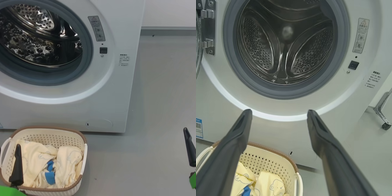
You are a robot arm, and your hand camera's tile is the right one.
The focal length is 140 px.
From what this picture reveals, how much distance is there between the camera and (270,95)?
466mm

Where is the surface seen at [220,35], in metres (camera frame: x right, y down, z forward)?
(-0.199, -0.170, 0.369)

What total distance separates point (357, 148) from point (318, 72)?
0.639 metres

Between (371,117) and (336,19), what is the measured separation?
1.092 meters

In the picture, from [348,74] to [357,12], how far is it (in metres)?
0.156

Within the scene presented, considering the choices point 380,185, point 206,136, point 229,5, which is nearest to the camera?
point 229,5

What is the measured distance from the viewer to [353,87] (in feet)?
1.424

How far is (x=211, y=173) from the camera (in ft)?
0.207

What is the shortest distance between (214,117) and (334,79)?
42.4cm

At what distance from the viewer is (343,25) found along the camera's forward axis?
14.06 inches

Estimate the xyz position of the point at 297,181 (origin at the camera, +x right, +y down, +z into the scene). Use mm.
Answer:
(10, 251, 449)

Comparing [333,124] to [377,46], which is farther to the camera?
[333,124]

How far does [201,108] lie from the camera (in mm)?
473

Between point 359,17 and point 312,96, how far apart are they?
24.3 centimetres

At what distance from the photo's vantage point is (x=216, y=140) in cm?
55.3

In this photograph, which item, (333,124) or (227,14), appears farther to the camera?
(333,124)

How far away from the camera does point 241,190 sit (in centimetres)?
43.4

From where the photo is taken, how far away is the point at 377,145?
3.160 feet

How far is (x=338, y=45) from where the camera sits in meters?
0.383

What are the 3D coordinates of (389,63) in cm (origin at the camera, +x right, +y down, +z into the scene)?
(24.4, -8.9, 39.2)

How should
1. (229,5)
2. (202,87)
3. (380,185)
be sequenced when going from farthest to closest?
1. (380,185)
2. (202,87)
3. (229,5)

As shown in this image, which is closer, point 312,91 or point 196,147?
point 312,91

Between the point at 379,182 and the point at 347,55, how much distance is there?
64.8 cm
